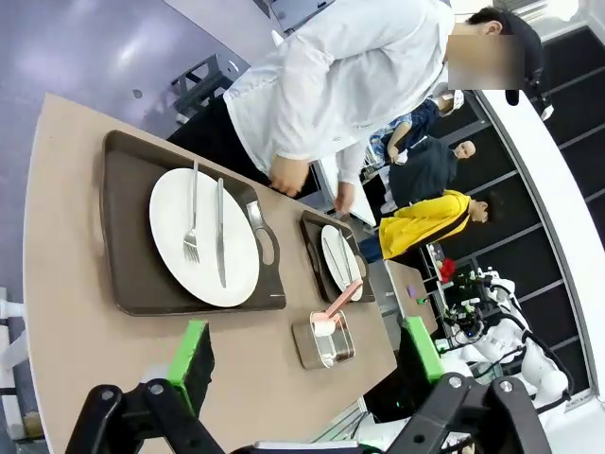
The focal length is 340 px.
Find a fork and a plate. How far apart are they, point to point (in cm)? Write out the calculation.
Fork: pixel (190, 243), depth ≈ 52.9 cm
Plate: pixel (171, 194), depth ≈ 53.0 cm
Gap across the image ≈ 8.7 cm
Depth gap = 53.0 - 52.9 = 0.1 cm
Distance = √(gap across the image² + depth gap²) = √(8.7² + 0.1²) = 8.7 cm
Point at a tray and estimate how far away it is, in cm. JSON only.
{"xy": [146, 288], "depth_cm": 43.7}
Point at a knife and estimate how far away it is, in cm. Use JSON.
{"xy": [219, 186], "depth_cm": 64.3}
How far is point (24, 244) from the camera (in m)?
0.297
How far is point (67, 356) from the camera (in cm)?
29.8
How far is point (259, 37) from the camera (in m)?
3.478
